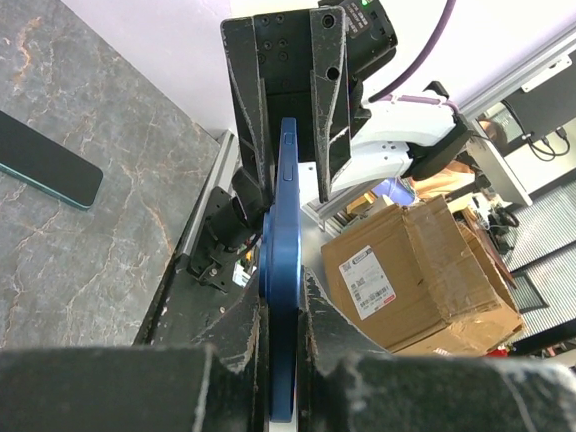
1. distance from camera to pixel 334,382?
3.3 centimeters
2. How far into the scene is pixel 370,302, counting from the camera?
68.9 centimeters
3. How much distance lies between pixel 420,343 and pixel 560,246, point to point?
444.4 centimeters
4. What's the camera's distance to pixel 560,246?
412.6 centimeters
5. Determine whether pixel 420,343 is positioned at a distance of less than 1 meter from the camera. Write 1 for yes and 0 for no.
1
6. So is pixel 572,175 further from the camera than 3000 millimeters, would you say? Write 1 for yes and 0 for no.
1
